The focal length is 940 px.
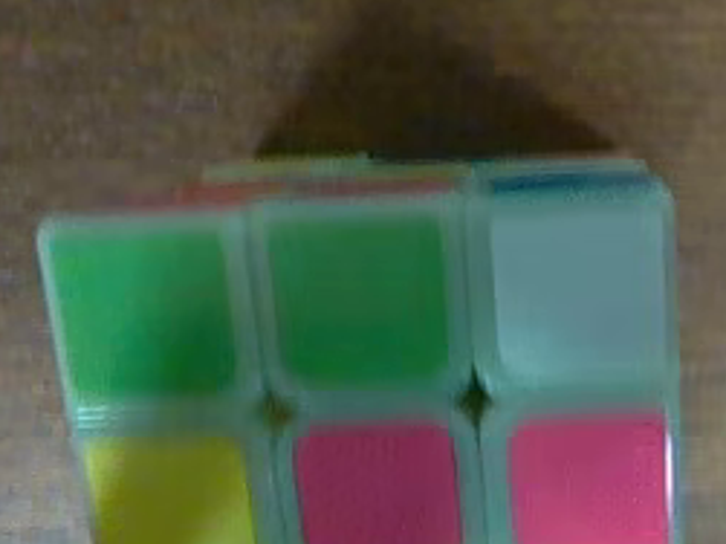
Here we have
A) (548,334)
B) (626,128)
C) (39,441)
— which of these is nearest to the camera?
(548,334)

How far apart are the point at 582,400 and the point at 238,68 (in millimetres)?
80

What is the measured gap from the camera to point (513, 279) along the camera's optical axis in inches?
3.19

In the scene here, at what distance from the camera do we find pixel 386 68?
0.14m

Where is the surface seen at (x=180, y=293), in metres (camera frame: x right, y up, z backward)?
(-0.015, -0.002, -0.087)

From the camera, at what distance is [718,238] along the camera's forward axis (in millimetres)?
131

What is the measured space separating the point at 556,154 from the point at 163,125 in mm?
56

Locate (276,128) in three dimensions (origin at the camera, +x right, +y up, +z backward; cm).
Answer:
(-1.1, 2.0, -14.2)

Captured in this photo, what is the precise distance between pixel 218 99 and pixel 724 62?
0.07m

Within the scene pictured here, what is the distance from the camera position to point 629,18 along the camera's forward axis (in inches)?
5.06

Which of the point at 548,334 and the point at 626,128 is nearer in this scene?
the point at 548,334

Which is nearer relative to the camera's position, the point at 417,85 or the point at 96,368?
the point at 96,368

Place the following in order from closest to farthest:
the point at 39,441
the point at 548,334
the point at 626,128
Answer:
the point at 548,334
the point at 626,128
the point at 39,441

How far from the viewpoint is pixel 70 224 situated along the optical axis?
89 millimetres

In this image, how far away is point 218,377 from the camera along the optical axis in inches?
3.47

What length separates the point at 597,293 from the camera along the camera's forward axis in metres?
0.08

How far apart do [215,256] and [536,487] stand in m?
0.04

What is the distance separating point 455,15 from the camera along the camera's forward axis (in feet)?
0.44

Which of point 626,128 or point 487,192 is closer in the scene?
point 487,192

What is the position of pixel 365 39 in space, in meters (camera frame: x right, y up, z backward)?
(0.001, 0.033, -0.137)

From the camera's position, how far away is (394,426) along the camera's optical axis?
3.38 inches

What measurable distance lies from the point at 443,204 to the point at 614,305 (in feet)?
0.06
